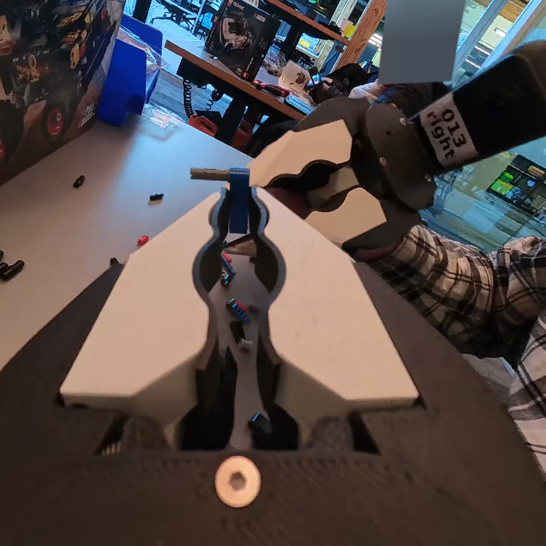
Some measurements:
<question>Distance of the grey axle @ (208, 173) from the lens? No need to be exact.</question>
<answer>about 140 mm</answer>
<question>What's the 3D distance the small blue beam @ (239, 201) to pixel (267, 420)? No need to be exact.</question>
<answer>about 144 mm</answer>
<question>What's the z-distance of the table @ (43, 219) from the camera? No need to be exact.</question>
<answer>about 258 mm</answer>
